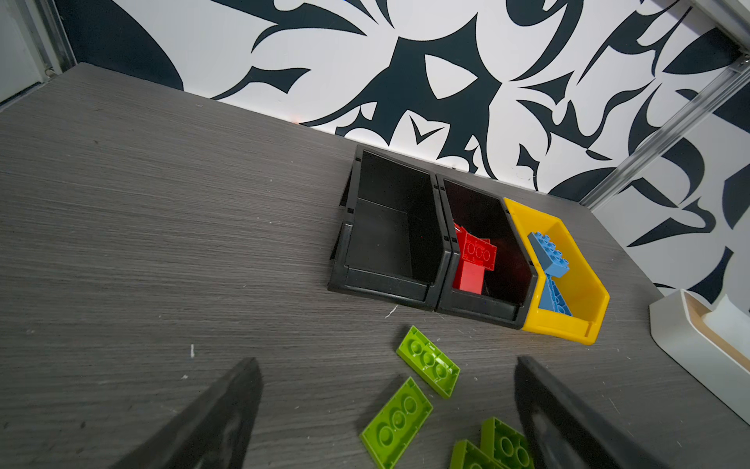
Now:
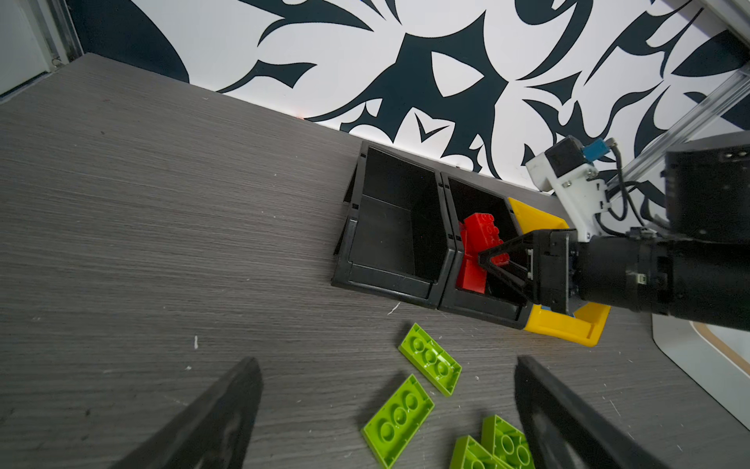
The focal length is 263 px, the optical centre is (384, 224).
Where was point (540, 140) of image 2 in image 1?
[535, 140]
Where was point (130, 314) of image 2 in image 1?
[125, 324]
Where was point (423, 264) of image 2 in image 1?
[419, 266]
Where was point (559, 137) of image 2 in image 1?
[553, 136]
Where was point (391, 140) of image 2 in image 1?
[387, 142]
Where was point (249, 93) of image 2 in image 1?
[243, 100]
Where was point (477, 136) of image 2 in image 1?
[472, 137]
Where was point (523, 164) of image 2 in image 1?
[518, 164]
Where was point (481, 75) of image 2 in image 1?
[474, 77]
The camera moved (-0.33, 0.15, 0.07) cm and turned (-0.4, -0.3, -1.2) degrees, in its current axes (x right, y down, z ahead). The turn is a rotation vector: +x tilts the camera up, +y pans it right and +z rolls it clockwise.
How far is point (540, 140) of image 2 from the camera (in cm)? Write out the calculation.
In image 1: (535, 140)
Lens distortion: small
With the camera's turn undone = (535, 140) rotated by (0.4, 0.3, 1.2) degrees = (539, 141)
Shift in x = 539 - 540 = -1 px, too small to triangulate
Estimated depth ≈ 63.8 cm
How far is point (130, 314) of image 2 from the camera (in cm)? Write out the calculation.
In image 1: (125, 324)
Lens distortion: small
With the camera's turn undone = (125, 324) rotated by (0.4, 0.3, 1.2) degrees = (126, 316)
Shift in x = 126 - 130 = -4 px, too small to triangulate
Estimated depth ≈ 21.0 cm
